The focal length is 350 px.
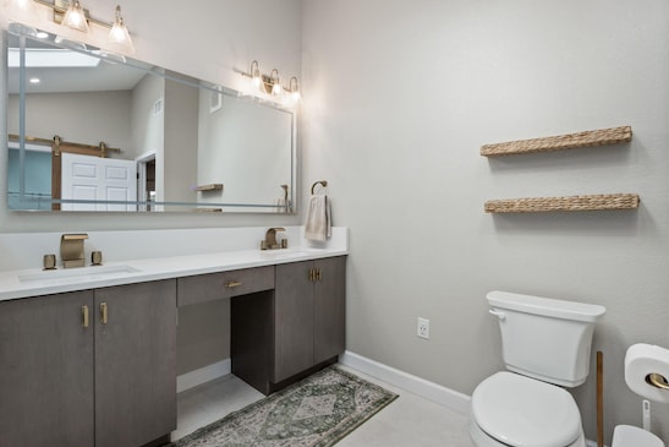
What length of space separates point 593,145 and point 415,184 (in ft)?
2.90

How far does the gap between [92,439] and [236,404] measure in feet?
2.60

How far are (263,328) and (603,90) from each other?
2.10 m

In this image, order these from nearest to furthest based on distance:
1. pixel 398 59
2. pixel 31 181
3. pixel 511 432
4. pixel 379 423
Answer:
pixel 511 432 → pixel 31 181 → pixel 379 423 → pixel 398 59

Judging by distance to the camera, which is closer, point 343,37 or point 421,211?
point 421,211

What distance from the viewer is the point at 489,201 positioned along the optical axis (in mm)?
1869

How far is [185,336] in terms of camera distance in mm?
2134

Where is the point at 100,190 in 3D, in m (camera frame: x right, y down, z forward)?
(-1.22, -0.17, 1.78)

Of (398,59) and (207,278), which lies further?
(398,59)

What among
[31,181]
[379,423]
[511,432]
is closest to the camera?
[511,432]

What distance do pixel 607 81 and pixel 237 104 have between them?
2.05 meters

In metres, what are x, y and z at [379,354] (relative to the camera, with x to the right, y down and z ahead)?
(0.31, 0.90, 2.35)

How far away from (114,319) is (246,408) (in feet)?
3.14

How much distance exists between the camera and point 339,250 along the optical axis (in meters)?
2.52

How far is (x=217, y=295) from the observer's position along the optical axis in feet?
5.67

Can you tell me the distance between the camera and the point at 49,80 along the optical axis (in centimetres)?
162

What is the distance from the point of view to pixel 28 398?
1169 millimetres

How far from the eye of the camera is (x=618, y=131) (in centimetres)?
150

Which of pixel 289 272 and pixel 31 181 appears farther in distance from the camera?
pixel 289 272

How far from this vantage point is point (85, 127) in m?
1.75

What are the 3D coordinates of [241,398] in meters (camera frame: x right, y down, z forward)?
(-0.56, 1.06, 2.04)

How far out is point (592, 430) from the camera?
5.25 ft

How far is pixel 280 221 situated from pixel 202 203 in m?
0.66
